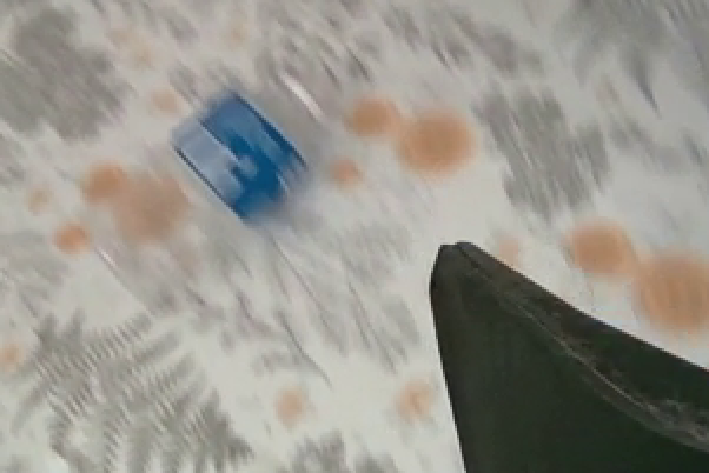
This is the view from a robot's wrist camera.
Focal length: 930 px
How far away from the viewer does the blue label seen at 229,142 sit? Answer: 49.1cm
How much does the blue label seen at 229,142 measure along its longest side? Answer: 6.7cm
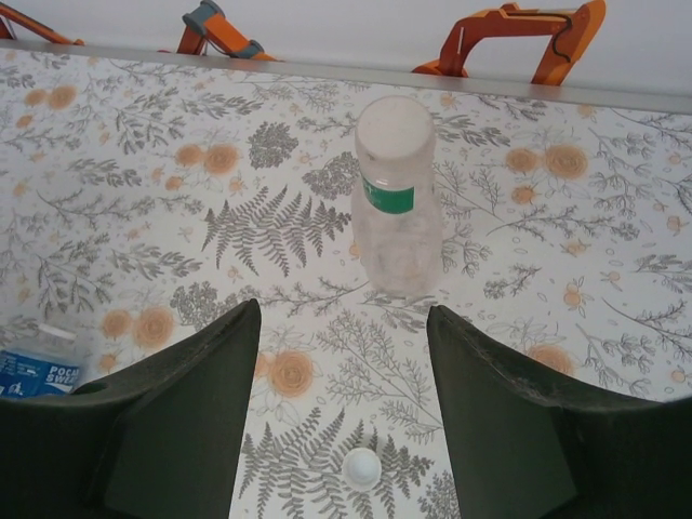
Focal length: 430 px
How far away from the viewer does the white bottle cap seen at 361,469 sit? Answer: 33.7cm
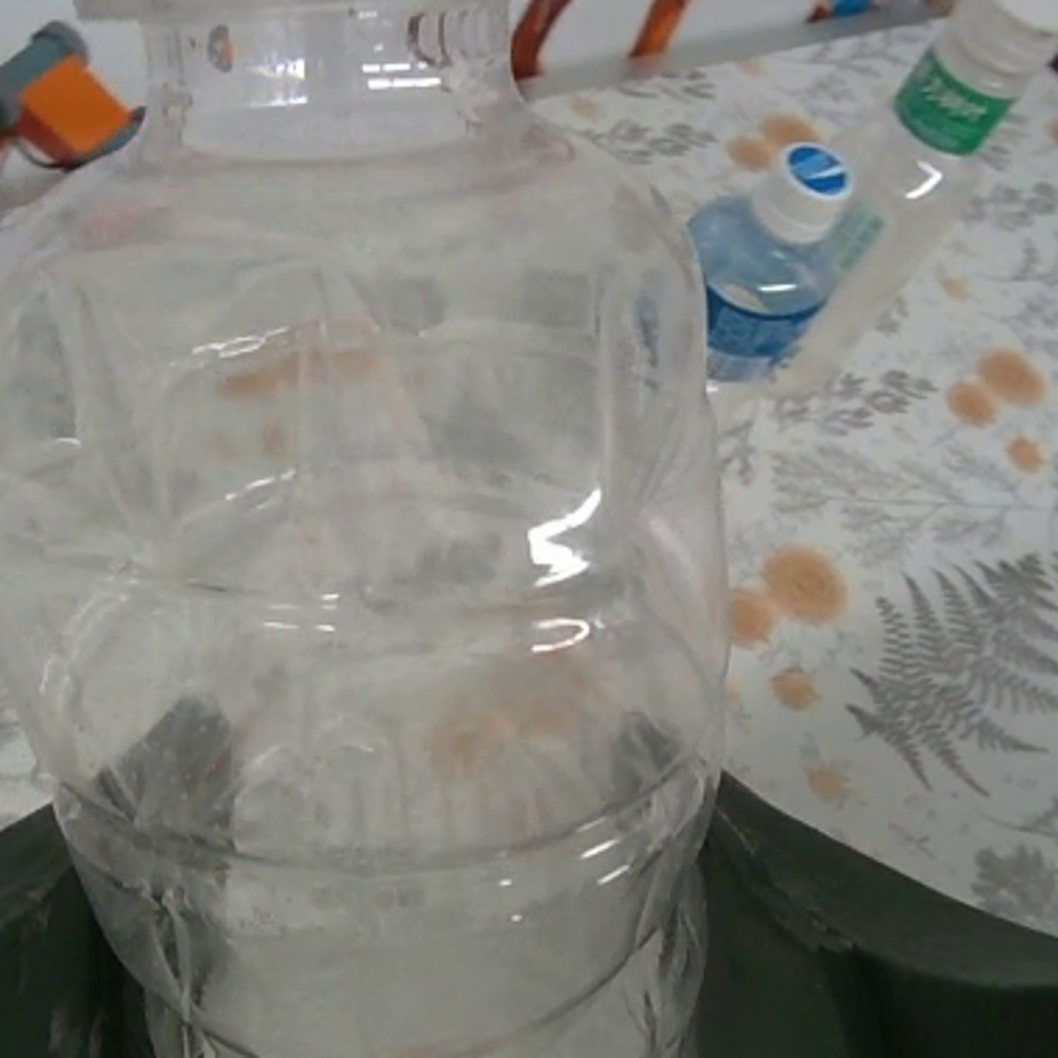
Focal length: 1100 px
How far away from the viewer does the white cap seen at 802,194 sit? Answer: 39.5cm
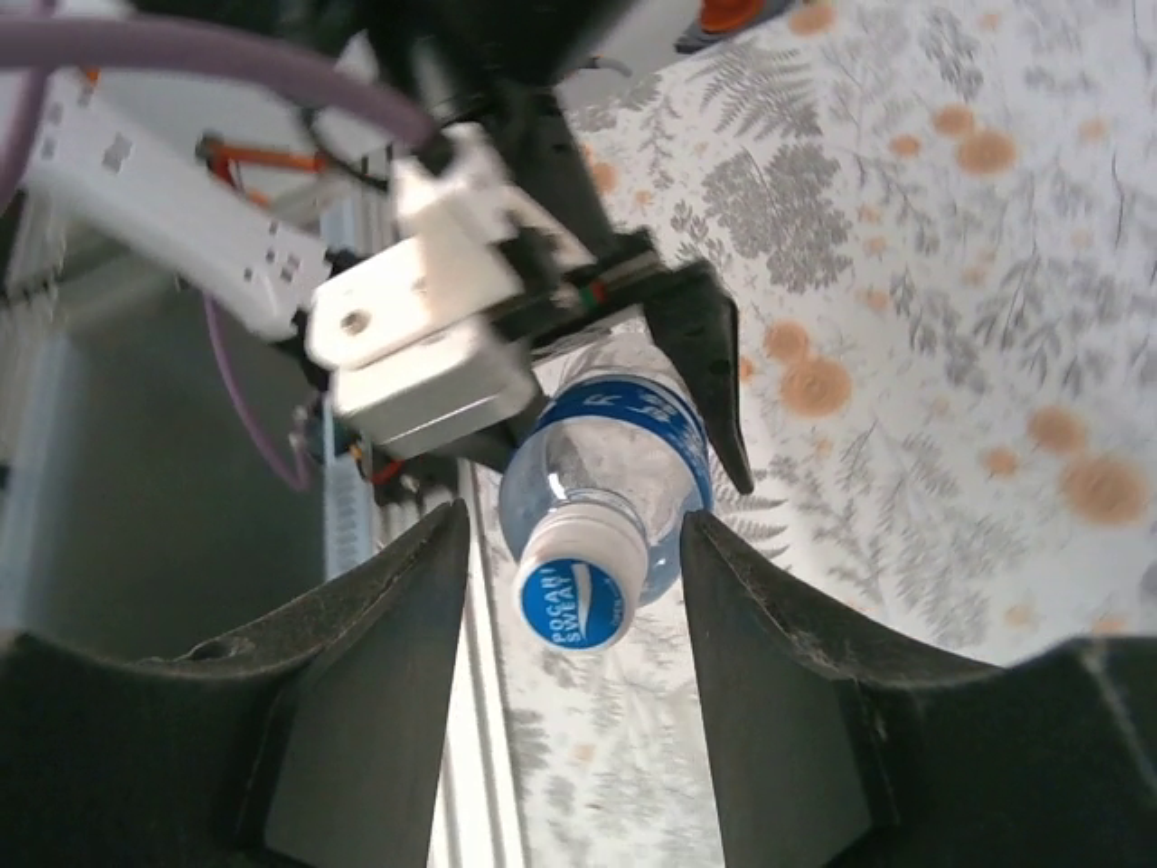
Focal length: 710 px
How far away from the viewer does the blue label seen at 572,604 sit? Answer: 16.6cm
